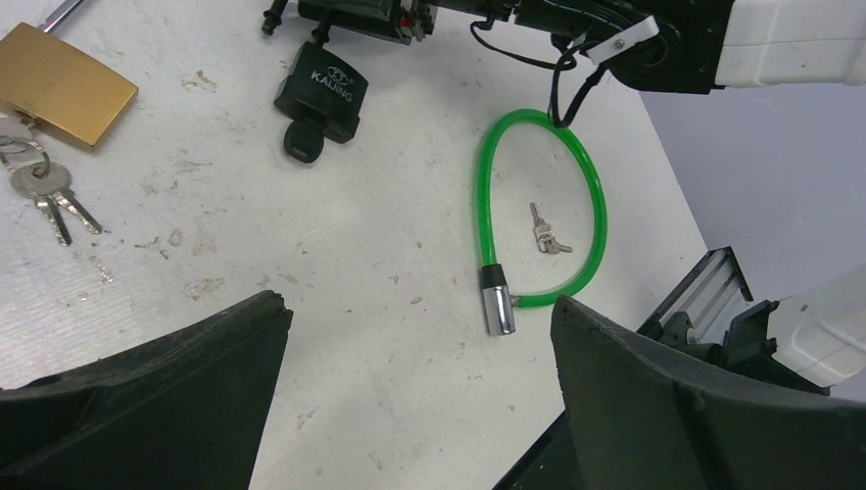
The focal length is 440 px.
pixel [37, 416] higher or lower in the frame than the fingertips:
lower
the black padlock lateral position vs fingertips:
left 0.07 m
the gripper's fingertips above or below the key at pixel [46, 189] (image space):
below
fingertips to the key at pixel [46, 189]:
0.21 m
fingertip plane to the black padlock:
0.19 m
